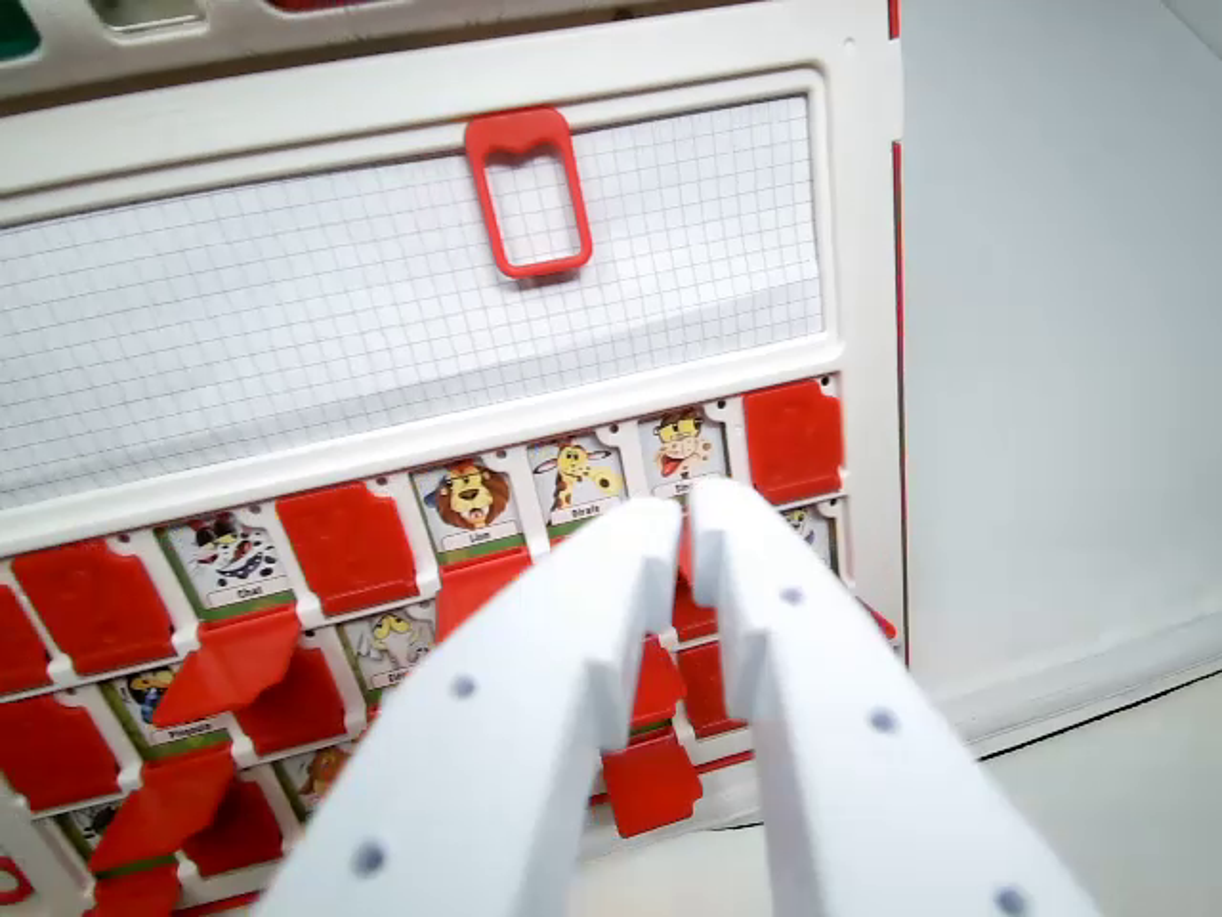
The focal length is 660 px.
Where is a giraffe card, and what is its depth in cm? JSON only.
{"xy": [579, 476], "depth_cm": 18.8}
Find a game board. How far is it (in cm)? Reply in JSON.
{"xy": [869, 230], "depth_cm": 17.2}
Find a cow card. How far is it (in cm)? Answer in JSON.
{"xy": [682, 449], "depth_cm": 19.2}
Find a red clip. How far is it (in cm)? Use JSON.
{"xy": [527, 191], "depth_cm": 15.5}
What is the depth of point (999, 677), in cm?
24.9
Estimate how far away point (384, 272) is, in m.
0.156
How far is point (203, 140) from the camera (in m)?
0.138
